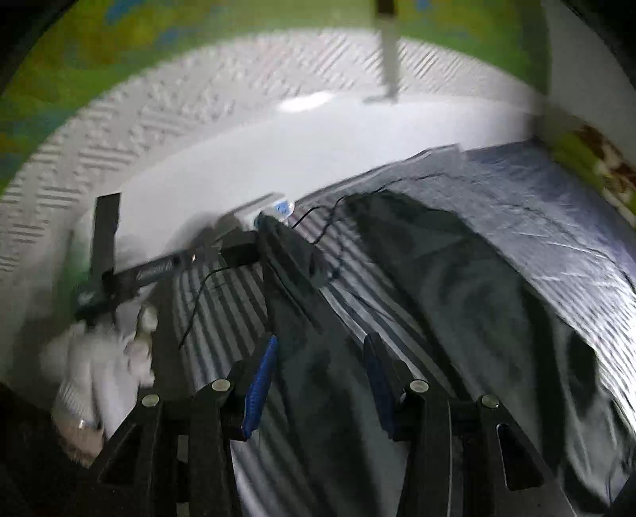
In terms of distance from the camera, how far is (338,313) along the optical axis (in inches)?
12.63

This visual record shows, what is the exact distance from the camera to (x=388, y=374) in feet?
0.268

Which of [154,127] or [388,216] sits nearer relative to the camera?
[154,127]

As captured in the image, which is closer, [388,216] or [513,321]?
[513,321]

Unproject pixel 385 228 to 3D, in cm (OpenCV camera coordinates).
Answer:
(11.9, -8.3, 41.8)

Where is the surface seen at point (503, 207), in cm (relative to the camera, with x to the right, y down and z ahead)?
(42.7, -15.7, 43.4)

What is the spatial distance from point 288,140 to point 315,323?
335 mm

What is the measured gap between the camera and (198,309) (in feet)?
1.176

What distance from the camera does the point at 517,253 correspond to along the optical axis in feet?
1.118

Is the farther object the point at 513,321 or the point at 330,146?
the point at 330,146

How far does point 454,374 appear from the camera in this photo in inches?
9.45

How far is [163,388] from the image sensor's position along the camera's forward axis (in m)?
0.272

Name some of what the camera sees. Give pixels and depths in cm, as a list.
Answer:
- blue-striped bedsheet (222, 302): 36.1 cm

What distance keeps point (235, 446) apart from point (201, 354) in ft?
0.456

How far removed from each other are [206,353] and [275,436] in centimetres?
15.1

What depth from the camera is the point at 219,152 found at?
14.20 inches

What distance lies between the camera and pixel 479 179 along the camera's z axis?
1.705 feet

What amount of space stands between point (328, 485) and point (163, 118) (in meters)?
0.510
